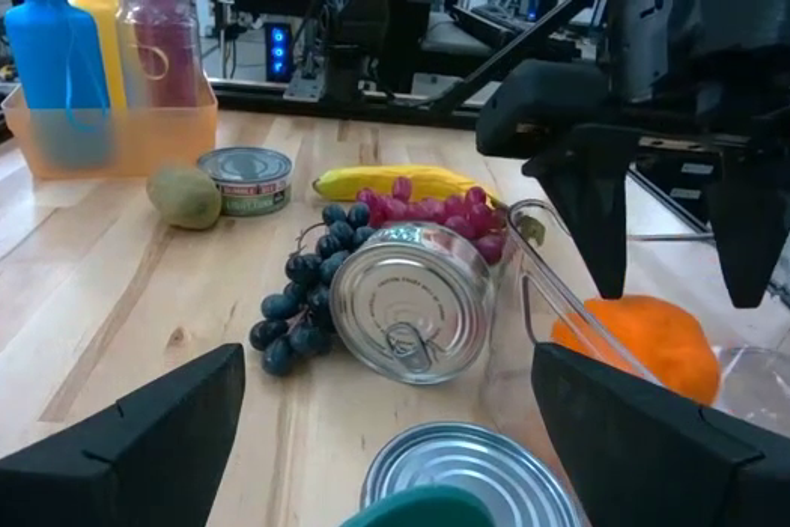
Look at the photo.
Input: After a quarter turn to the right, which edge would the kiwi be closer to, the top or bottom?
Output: top
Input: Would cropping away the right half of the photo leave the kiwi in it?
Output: yes
